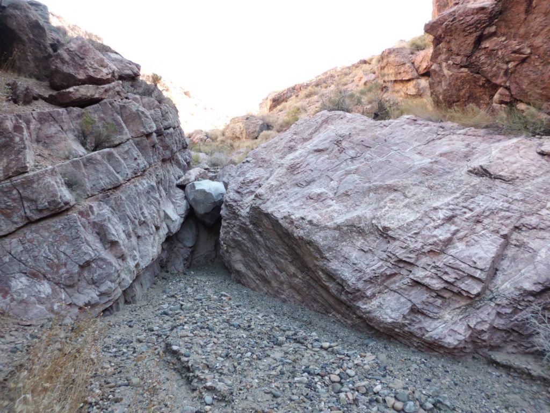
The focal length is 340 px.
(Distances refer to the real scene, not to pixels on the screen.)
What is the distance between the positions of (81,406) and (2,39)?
6258 millimetres

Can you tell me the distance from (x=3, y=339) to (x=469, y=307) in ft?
17.5

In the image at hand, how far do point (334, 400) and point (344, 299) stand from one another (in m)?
1.48

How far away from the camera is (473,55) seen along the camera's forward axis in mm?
5973

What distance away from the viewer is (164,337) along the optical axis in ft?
15.0

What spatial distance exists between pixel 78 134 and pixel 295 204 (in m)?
3.82

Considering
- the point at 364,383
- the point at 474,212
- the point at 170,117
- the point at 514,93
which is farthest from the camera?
the point at 170,117

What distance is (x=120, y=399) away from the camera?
3.39 metres

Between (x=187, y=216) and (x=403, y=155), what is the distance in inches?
196

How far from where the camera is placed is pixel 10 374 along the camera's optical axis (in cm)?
321

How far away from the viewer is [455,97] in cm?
645

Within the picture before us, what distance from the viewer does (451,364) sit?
3.97 meters

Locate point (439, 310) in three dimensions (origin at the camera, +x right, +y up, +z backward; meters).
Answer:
(2.05, -1.30, -4.20)

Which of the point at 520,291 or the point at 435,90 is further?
the point at 435,90

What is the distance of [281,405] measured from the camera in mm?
3467

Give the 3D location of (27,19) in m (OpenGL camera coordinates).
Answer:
(-4.40, 3.32, -5.95)

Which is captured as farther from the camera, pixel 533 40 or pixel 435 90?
pixel 435 90

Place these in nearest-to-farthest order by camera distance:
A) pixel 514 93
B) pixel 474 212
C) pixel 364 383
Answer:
pixel 364 383 < pixel 474 212 < pixel 514 93

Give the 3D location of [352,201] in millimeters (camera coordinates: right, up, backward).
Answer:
(1220, 81, -5312)

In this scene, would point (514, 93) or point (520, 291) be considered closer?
point (520, 291)

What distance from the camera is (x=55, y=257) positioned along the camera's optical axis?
4430 millimetres

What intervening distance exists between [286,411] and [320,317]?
198 centimetres

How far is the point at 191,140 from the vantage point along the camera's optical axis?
15.2 meters
